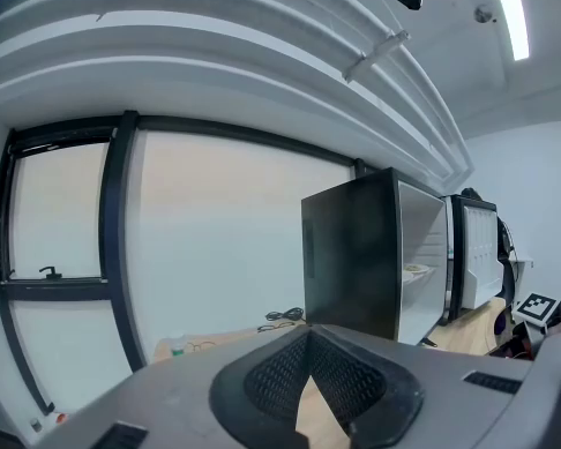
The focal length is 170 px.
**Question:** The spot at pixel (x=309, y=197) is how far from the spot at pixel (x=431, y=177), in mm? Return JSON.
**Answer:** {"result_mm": 2424}

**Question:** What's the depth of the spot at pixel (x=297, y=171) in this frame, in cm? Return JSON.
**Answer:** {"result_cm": 121.4}

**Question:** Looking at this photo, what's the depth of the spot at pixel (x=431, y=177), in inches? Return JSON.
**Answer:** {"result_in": 73.2}

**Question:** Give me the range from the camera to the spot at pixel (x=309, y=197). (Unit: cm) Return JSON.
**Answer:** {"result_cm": 55.0}

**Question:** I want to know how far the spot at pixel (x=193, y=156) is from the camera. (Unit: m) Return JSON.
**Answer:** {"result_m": 0.935}

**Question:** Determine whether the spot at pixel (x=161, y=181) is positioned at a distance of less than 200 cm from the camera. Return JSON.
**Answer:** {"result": true}

